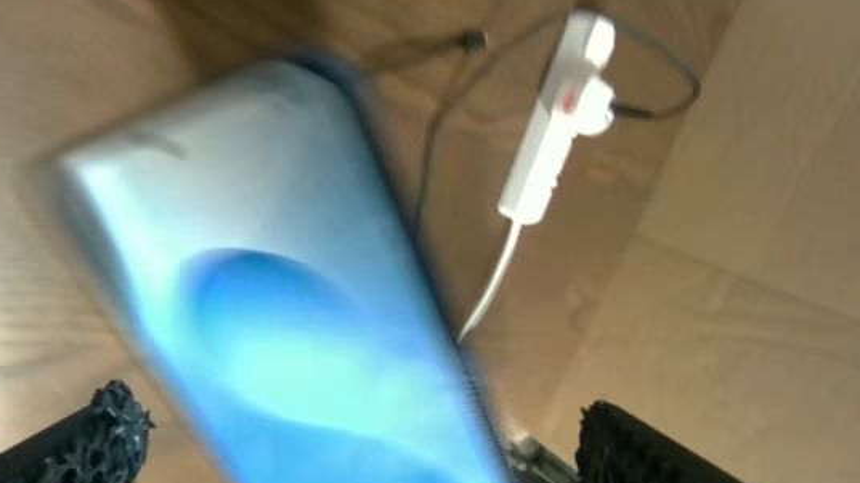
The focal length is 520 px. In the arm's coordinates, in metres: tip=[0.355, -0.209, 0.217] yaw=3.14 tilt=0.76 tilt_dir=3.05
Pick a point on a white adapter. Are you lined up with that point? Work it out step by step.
White adapter: at (571, 114)
Where the gripper would land if it went straight down: (27, 137)
Error right in the image ≈ 0.407 m
Error up in the image ≈ -0.051 m (measured in the arm's xy plane; from this camera angle, the point appears above the landing spot)
Image right, in the arm's axes = (cos(yaw), sin(yaw)) = (cos(3.14), sin(3.14)) = (-1.000, 0.002)
Image up, in the arm's axes = (-sin(yaw), cos(yaw)) = (-0.002, -1.000)
Move = error right × image right + error up × image up = 0.407 × (-1.000, 0.002) + (-0.051) × (-0.002, -1.000) = (-0.407, 0.052) m
Goal = tip + move = (0.355, -0.209) + (-0.407, 0.052) = (-0.052, -0.157) m
Distance to move = √((-0.407)² + 0.052²) = 0.410 m
Lined up (within 0.02 m)? 0.410 ≥ 0.02, so no
